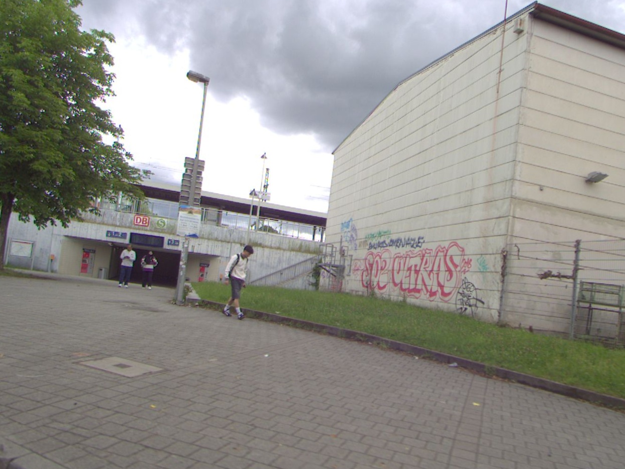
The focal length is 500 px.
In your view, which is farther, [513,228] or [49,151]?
[49,151]

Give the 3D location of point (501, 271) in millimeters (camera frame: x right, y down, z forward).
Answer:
(5272, 974, 13401)

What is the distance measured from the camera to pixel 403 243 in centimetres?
1985

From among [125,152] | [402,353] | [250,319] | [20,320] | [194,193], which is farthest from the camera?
[125,152]

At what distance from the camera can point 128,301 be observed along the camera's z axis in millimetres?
13219

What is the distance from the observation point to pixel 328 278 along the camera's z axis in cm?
2922

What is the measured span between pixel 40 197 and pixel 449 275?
15.1 meters

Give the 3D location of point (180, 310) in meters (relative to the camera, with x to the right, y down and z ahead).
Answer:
(-3.20, 1.79, 12.25)

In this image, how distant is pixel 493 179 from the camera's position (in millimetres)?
14416

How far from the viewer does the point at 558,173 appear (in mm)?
13869

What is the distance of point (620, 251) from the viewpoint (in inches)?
563

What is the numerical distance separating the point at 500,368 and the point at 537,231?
25.0 feet

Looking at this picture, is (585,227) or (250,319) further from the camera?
(585,227)

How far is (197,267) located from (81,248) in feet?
25.1

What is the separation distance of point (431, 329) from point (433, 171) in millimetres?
9805

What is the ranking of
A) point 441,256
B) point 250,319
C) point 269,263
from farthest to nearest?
point 269,263 → point 441,256 → point 250,319

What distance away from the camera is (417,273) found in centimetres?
1823

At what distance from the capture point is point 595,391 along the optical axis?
614cm

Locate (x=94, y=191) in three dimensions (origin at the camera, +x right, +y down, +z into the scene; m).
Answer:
(-8.61, -1.61, 20.52)

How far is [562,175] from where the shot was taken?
1388cm

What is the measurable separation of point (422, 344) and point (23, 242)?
30495mm

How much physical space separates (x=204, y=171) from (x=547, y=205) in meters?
10.2
